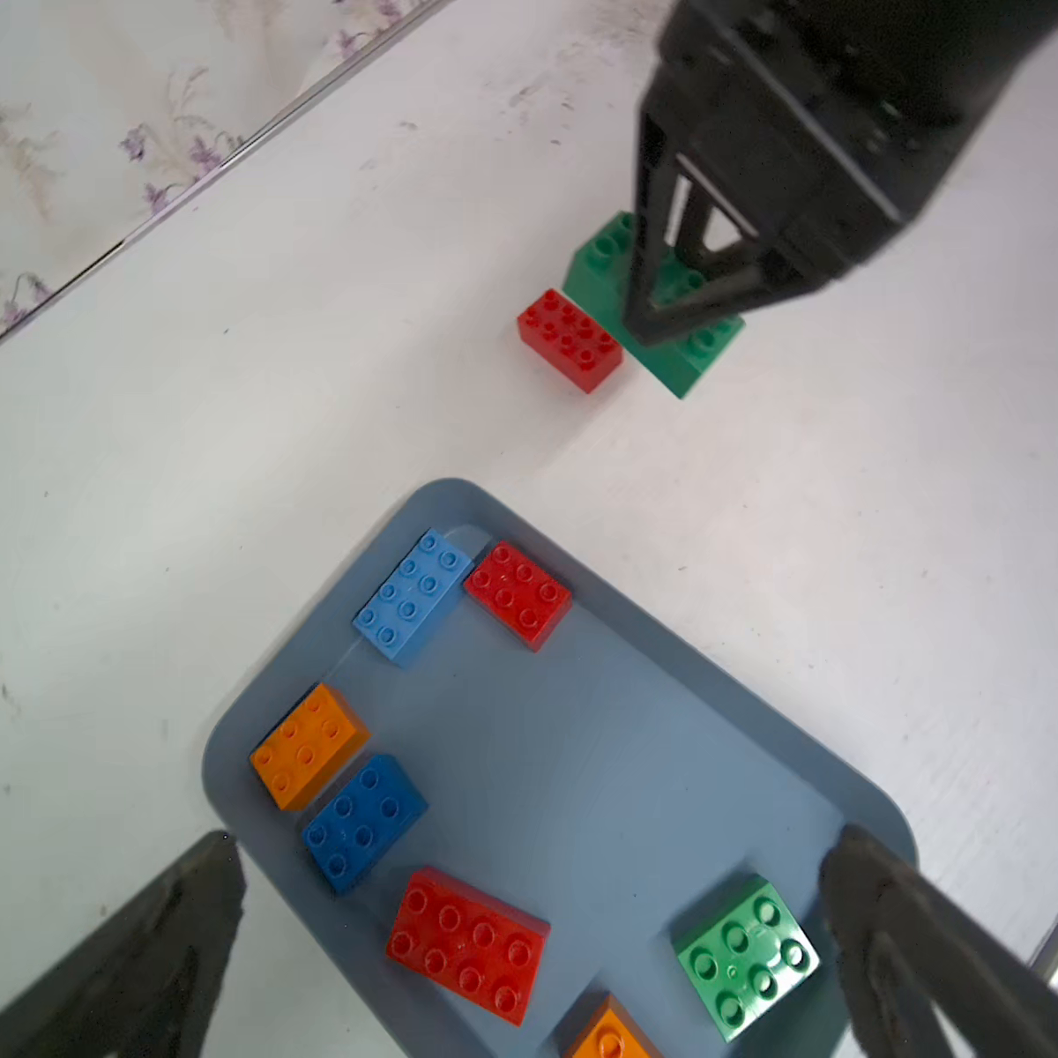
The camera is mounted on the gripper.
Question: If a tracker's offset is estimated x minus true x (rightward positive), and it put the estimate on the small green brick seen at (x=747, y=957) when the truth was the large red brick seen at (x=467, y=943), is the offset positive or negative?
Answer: Positive

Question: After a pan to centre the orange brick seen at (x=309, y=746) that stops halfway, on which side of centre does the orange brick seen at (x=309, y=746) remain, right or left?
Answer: Left

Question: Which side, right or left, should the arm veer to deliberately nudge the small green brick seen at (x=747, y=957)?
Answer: Right

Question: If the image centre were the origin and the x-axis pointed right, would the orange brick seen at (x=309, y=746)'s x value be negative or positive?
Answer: Negative

